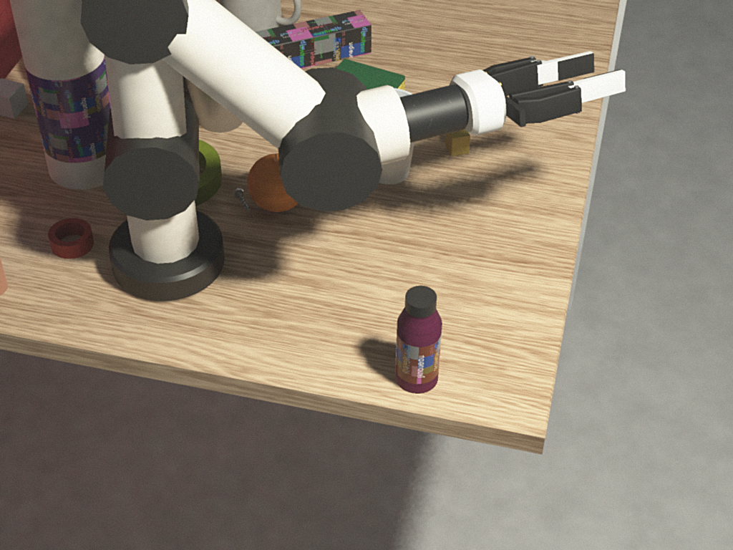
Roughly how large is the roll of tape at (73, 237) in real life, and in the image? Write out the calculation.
Actual span ≈ 4.5 cm
Endpoints: (50, 243), (91, 233)
Span in the image = √((91 − 50)² + (243 − 233)²) = 42 px
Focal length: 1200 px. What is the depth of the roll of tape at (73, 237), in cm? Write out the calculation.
Distance = focal length × actual span ÷ span in the image = 1200 × 4.5 ÷ 42 = 128.6 cm
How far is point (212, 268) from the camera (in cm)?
128.9
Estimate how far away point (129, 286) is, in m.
1.281
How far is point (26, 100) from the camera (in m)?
1.531
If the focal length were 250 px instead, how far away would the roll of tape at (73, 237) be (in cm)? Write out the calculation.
Distance = focal length × actual span ÷ span in the image = 250 × 4.5 ÷ 42 = 26.8 cm
